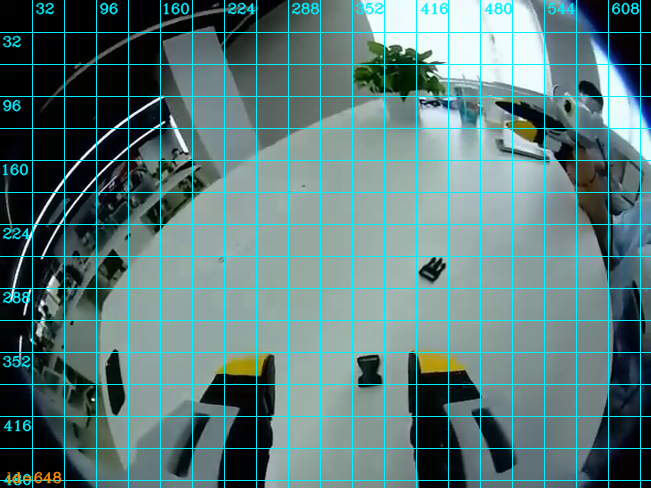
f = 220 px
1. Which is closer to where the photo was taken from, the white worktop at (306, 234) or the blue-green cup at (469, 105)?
the white worktop
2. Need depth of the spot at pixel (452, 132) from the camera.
507mm
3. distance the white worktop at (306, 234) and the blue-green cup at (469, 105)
705mm
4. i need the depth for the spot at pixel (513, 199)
257mm
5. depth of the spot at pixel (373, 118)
795mm
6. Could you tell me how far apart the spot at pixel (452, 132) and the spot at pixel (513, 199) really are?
380mm
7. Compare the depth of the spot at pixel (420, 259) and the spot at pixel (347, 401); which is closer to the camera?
the spot at pixel (347, 401)
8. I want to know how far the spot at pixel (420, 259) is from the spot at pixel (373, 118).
823mm
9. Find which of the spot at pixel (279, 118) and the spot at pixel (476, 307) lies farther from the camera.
the spot at pixel (279, 118)
